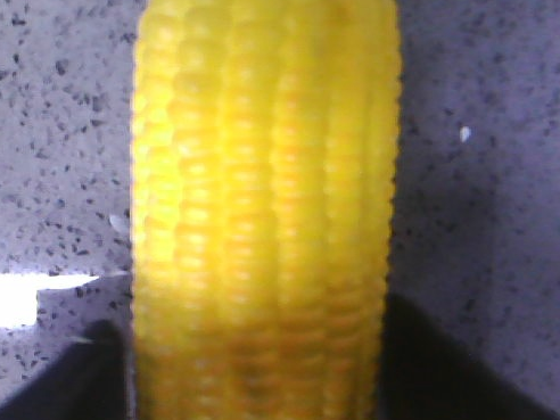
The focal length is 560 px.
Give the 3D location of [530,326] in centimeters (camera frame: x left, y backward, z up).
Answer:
(-6.4, -14.8, -3.0)

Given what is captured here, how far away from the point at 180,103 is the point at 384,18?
3.9cm

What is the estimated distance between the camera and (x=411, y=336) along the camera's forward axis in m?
0.102

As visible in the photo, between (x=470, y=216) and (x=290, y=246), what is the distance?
0.068 metres

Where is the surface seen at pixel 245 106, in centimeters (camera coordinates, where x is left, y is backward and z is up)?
(0.6, -8.9, 1.7)

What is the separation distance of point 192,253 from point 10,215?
65 mm

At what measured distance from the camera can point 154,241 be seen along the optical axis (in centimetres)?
9.5

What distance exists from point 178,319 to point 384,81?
0.179 ft

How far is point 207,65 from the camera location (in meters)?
0.090

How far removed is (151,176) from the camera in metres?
0.094

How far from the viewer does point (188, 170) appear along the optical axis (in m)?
0.091

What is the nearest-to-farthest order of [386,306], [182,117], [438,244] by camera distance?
[182,117] → [386,306] → [438,244]

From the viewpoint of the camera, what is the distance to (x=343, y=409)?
98 millimetres

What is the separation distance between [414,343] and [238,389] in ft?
0.104

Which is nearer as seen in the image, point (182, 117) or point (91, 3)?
point (182, 117)

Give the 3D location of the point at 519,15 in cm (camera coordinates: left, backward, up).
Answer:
(-5.8, -14.1, 4.7)

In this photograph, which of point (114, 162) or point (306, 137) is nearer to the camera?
point (306, 137)

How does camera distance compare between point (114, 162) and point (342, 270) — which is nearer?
point (342, 270)

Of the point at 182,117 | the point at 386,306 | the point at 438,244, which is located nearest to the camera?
the point at 182,117

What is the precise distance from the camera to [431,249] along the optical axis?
0.144 meters

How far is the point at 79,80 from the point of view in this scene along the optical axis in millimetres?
131

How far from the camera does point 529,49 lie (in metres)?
0.142

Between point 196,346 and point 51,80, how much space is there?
7.7cm
